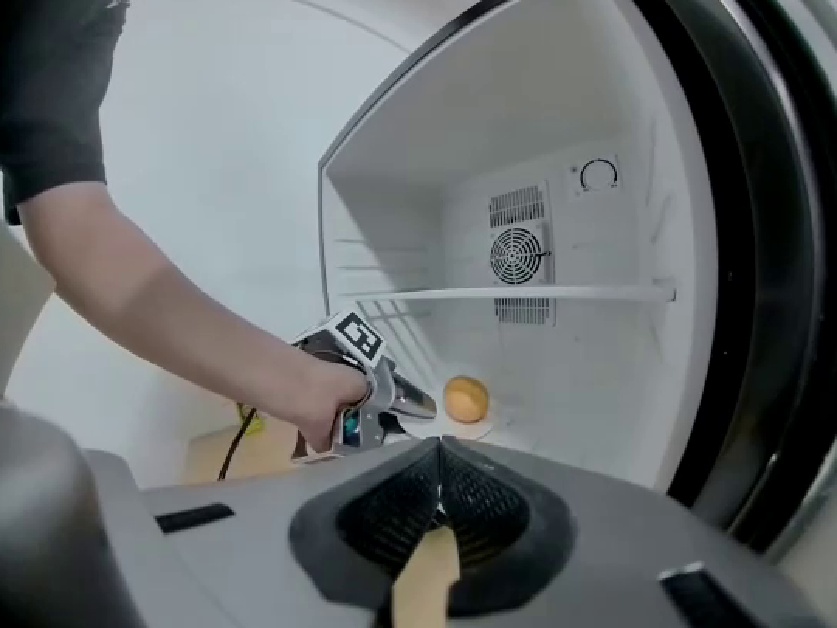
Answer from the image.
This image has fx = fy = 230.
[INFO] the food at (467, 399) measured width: 6.9 cm
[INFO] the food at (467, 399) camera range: 32.8 cm
